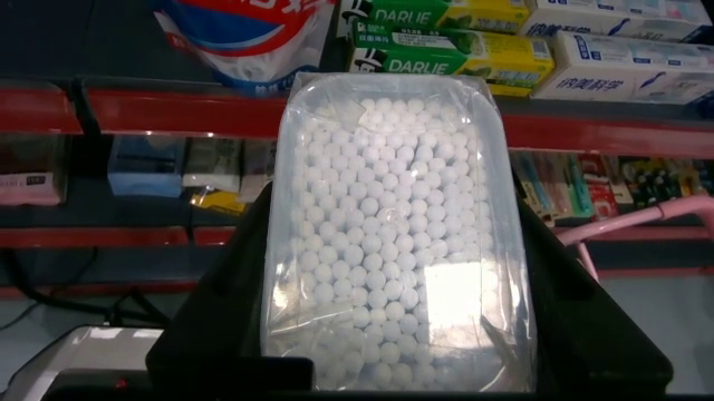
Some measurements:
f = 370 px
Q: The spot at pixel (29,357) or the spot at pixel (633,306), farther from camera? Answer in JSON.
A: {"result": "spot at pixel (633,306)"}
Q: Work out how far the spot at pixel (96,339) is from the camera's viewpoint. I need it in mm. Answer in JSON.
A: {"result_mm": 1018}
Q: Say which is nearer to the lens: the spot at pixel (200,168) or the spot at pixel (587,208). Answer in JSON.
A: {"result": "spot at pixel (200,168)"}
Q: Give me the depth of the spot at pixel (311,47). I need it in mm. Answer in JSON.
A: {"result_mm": 290}
